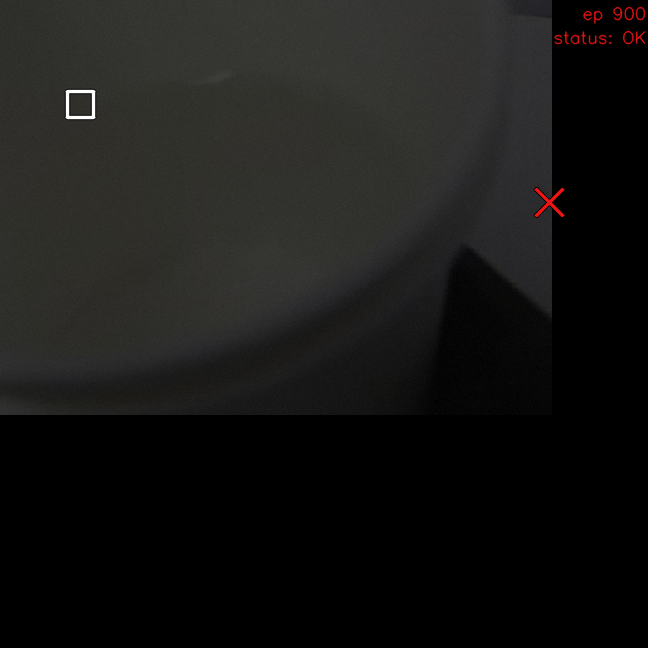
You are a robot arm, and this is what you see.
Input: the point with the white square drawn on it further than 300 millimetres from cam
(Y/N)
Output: N
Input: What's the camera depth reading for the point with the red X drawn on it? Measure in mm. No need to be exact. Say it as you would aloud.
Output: two hundred forty-two millimetres
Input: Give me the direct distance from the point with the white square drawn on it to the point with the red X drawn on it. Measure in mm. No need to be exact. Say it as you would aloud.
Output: one hundred fifty-four millimetres
